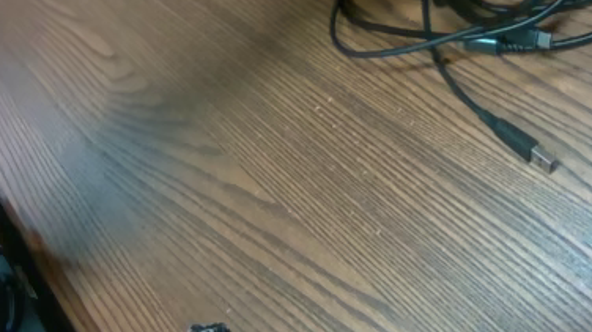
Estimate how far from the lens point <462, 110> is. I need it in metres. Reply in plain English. Along the camera's viewing axis, point <462, 110> is 0.294 metres out.
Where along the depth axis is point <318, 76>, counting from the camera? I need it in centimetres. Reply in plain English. In this image, the depth of point <318, 76> is roughly 36.1 centimetres.
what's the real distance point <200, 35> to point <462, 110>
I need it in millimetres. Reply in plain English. Between point <200, 35> and point <462, 110>, the distance is 244 millimetres.
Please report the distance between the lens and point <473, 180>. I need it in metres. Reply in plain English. Looking through the camera, point <473, 180> is about 0.282 metres away.
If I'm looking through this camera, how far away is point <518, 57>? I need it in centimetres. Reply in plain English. Point <518, 57> sits 28.1 centimetres from the camera.
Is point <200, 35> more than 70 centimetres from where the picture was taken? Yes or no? No
